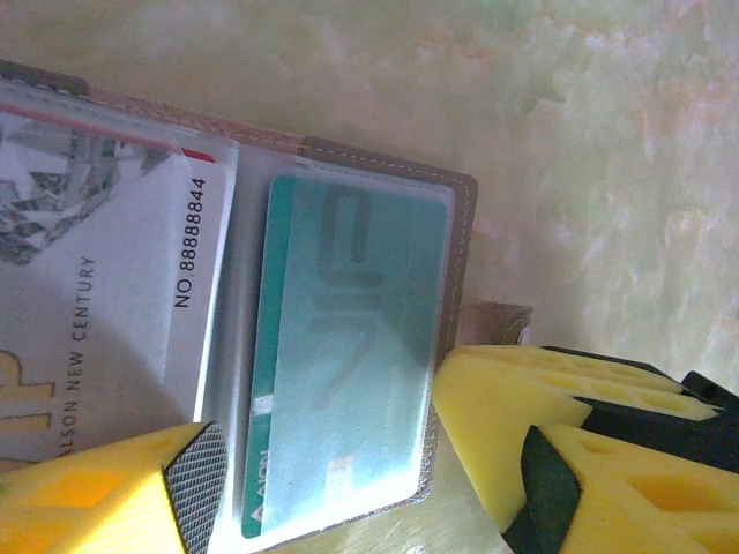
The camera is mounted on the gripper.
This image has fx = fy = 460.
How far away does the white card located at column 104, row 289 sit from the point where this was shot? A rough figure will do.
77 mm

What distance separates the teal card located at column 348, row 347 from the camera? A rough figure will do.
117 mm

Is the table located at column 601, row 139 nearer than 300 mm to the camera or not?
yes

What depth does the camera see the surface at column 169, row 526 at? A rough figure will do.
72 mm

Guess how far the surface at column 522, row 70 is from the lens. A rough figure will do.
160 mm

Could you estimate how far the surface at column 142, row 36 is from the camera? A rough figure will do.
87 mm

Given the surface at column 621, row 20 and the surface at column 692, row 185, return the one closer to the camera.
the surface at column 621, row 20

